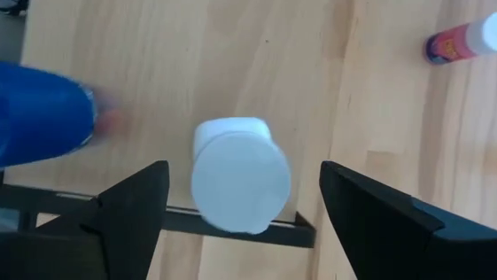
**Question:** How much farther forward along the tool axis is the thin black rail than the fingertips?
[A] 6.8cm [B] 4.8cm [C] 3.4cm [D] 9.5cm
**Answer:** C

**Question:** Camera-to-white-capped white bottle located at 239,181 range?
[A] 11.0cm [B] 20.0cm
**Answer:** A

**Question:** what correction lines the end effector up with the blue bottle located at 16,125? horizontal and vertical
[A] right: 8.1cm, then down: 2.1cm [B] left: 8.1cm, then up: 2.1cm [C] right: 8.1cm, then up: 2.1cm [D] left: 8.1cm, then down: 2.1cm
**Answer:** B

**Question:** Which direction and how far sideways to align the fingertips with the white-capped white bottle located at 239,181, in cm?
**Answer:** Left: 0.4cm

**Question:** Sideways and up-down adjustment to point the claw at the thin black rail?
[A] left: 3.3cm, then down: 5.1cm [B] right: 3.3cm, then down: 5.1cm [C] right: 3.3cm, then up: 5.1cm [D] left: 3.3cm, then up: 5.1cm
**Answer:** A

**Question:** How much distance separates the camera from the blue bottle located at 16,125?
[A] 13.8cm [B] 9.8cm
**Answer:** B

